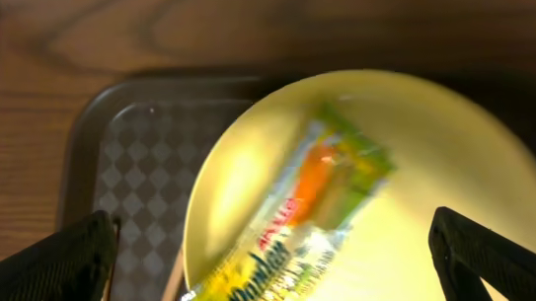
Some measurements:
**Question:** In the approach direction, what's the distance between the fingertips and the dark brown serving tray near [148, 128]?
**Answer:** Estimated 11.8 centimetres.

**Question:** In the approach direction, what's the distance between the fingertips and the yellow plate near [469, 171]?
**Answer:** Estimated 6.8 centimetres.

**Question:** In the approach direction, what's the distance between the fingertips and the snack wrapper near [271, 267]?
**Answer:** Estimated 5.0 centimetres.

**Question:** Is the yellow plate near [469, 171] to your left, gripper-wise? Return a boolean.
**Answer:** false

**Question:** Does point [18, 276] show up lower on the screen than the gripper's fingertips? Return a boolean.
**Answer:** True.

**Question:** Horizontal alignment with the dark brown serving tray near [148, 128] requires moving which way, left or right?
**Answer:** Looks like left.

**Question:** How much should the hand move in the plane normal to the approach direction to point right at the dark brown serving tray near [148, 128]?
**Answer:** Go 7.8 centimetres left and 2.1 centimetres down.

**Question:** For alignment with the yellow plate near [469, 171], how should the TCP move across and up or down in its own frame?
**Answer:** The gripper should go 10.5 centimetres right and 2.0 centimetres down.

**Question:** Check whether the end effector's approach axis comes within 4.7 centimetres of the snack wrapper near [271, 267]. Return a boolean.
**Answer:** false

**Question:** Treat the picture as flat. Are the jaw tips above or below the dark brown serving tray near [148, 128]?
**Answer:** In the picture, the jaw tips are below the dark brown serving tray near [148, 128].

